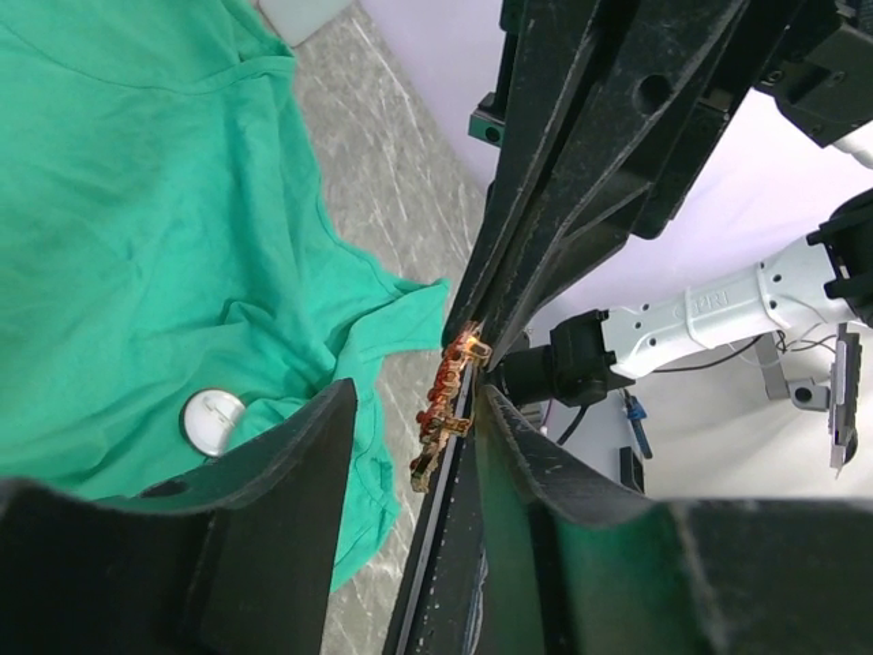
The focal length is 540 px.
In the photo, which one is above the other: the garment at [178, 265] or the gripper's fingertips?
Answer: the garment at [178, 265]
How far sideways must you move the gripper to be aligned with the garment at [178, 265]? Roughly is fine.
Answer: left by 6 inches
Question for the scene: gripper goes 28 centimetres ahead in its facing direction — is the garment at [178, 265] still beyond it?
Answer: no
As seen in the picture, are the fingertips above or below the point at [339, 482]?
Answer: above
